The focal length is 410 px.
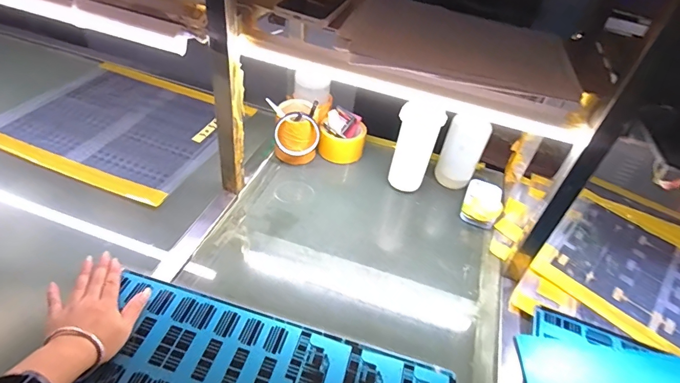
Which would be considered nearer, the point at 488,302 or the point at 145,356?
the point at 145,356

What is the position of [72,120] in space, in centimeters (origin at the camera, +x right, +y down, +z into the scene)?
(-51.5, -13.7, 78.9)

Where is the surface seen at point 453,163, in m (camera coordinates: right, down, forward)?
(0.215, -0.053, 0.777)

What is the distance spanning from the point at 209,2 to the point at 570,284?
2.229 feet

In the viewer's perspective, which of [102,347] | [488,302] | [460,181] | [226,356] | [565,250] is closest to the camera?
[102,347]

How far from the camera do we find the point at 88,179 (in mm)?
686

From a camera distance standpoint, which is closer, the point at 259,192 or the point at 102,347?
the point at 102,347

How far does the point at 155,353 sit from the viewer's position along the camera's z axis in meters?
0.506

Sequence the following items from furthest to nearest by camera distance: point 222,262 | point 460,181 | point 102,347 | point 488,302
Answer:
point 222,262
point 460,181
point 488,302
point 102,347

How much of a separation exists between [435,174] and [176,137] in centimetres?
51.9

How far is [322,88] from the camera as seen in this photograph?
32.23 inches

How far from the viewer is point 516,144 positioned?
821 mm

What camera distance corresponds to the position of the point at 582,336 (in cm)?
59.8

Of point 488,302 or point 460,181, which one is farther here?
point 460,181

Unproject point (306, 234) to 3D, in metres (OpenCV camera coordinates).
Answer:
(-0.056, 0.073, 0.701)

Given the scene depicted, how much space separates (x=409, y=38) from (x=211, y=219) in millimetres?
452

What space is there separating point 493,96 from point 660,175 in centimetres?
22.0

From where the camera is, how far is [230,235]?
0.658 metres

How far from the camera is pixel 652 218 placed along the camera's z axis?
79.4cm

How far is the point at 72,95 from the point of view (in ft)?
2.745

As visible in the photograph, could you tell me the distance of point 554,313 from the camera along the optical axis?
624 millimetres

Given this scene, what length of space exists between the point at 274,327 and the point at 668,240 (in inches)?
29.31

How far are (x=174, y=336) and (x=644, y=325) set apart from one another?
68.1cm
